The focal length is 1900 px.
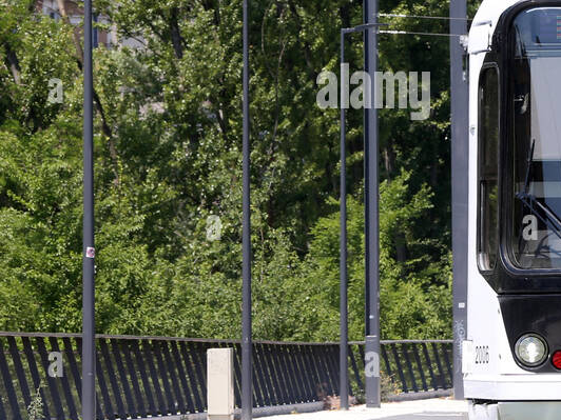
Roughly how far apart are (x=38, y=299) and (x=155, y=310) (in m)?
4.57

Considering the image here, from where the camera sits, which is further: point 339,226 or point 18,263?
point 339,226

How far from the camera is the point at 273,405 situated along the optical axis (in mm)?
40042

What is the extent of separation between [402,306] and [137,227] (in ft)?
42.2

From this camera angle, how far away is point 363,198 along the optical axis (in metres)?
55.8

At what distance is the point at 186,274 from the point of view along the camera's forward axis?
50.3 m

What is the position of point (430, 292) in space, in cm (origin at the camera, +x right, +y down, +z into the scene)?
(456, 250, 5766)

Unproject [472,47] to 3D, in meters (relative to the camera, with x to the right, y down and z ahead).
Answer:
(1.38, -1.16, 13.53)

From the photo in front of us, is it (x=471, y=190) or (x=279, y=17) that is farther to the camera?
(x=279, y=17)

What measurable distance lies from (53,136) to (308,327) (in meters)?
8.35

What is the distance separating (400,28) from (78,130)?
10.1 metres

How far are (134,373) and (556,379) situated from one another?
18946 mm

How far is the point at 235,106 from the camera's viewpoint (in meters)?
53.1

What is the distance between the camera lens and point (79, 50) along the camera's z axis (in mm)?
58135

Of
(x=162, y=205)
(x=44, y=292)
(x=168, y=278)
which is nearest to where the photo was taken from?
(x=44, y=292)

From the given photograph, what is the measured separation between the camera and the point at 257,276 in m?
50.1

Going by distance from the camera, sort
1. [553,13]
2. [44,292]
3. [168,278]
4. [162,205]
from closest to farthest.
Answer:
[553,13]
[44,292]
[168,278]
[162,205]

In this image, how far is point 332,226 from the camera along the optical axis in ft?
181

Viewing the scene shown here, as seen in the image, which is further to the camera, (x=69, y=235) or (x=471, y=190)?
(x=69, y=235)

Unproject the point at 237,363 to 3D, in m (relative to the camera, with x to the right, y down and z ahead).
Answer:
(-0.84, 3.04, 37.81)

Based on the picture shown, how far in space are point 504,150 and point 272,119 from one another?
4079 cm

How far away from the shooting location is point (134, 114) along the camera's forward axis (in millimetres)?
53639

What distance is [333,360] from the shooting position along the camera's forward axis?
47534 millimetres
